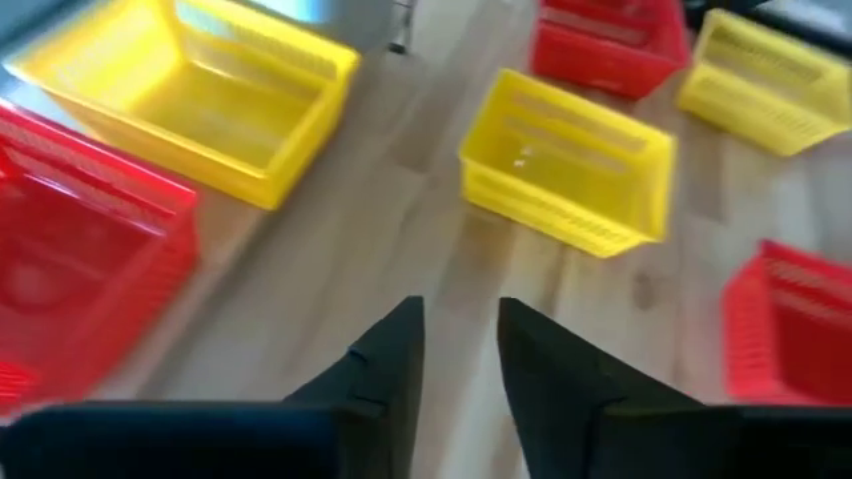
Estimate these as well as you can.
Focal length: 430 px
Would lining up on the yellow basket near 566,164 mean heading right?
yep
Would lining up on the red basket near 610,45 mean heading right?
yep
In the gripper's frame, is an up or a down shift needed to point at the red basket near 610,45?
up
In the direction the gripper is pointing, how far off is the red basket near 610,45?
approx. 34.5 centimeters
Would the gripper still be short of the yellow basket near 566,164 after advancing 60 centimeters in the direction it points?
nope
